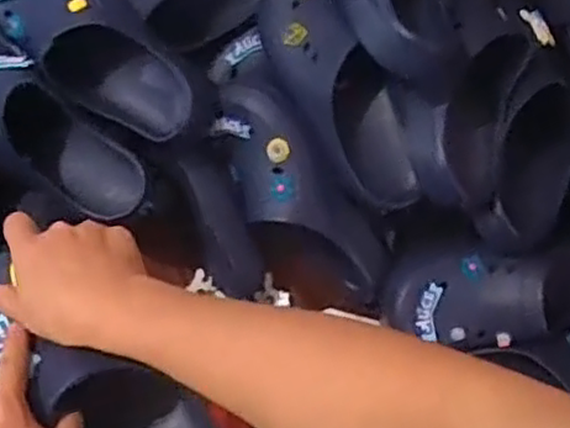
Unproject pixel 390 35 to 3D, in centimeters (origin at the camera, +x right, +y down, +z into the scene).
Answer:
(9.5, -16.1, 69.0)

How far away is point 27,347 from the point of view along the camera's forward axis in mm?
529

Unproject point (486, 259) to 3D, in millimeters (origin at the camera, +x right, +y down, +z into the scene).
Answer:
(213, 48, 812)

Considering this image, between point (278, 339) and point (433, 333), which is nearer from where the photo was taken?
point (278, 339)

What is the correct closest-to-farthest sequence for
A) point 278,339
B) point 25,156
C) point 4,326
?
point 278,339 < point 4,326 < point 25,156

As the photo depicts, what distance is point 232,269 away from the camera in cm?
86.2

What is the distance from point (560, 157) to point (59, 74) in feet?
1.717

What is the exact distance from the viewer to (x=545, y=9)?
0.883 metres

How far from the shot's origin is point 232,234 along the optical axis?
852mm

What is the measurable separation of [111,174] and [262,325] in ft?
1.329

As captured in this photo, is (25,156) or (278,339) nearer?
(278,339)

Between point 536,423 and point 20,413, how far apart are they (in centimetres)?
30.8

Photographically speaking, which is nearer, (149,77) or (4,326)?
(4,326)

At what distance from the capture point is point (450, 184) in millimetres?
754

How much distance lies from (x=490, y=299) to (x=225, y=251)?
29.1cm

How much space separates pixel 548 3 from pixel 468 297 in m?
0.357

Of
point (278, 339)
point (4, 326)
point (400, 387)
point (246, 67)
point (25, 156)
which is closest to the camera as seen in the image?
point (400, 387)

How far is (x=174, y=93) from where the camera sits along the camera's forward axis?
0.819m

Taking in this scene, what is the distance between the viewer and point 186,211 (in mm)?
859

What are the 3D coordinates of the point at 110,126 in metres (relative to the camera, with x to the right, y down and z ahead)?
(-0.183, -0.092, 0.807)

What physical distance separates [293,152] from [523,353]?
32.6 cm

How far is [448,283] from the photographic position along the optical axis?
820 millimetres

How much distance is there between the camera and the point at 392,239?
860 millimetres
